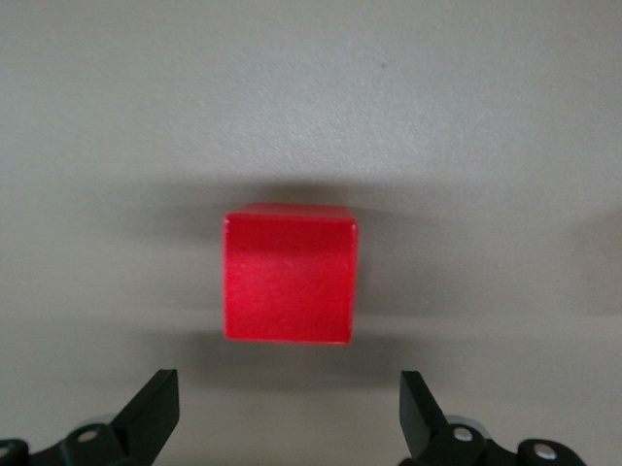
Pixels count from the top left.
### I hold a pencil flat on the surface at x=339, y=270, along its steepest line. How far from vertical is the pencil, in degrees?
87°

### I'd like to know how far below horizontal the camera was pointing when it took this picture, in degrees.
80°

